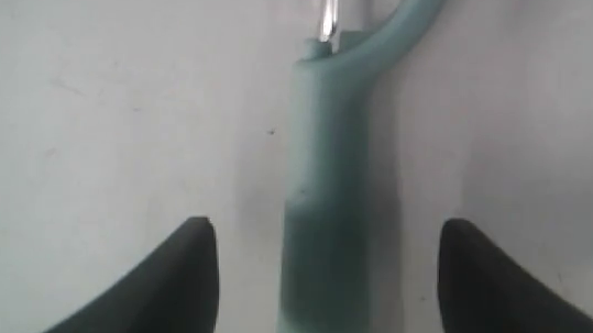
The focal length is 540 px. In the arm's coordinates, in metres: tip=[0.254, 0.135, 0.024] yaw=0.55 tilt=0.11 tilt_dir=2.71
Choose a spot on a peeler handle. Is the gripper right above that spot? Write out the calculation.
Peeler handle: pixel (329, 241)
Where the gripper would land: (322, 261)
Offset right in the image: about 0.001 m
Offset up in the image: about 0.005 m
Image right, in the arm's axes = (cos(yaw), sin(yaw)) = (cos(0.55), sin(0.55)) = (0.853, 0.523)
Image up, in the arm's axes = (-sin(yaw), cos(yaw)) = (-0.523, 0.853)
Move = offset right * image right + offset up * image up = 0.001 * (0.853, 0.523) + 0.005 * (-0.523, 0.853) = (-0.002, 0.005) m
Target = tip + move = (0.254, 0.135) + (-0.002, 0.005) = (0.252, 0.140) m
Distance to move = sqrt((-0.002)^2 + 0.005^2) = 0.005 m
Lined up (within 0.02 m)? 0.005 < 0.02, so yes
